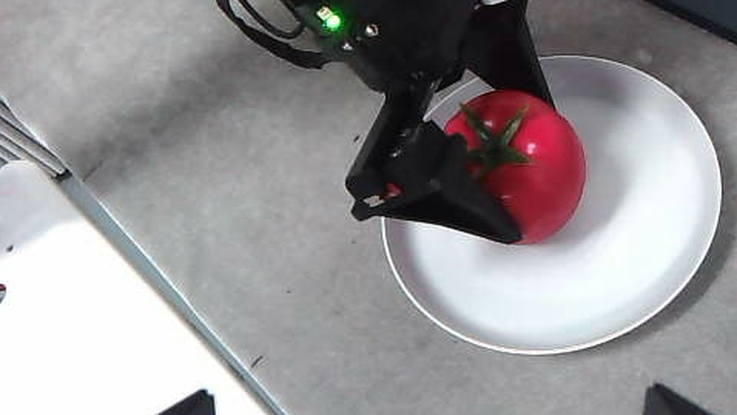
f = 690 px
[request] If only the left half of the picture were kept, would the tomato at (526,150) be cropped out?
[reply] Yes
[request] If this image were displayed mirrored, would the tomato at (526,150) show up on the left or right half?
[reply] Left
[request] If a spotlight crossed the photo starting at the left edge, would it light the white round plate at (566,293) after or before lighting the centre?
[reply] After
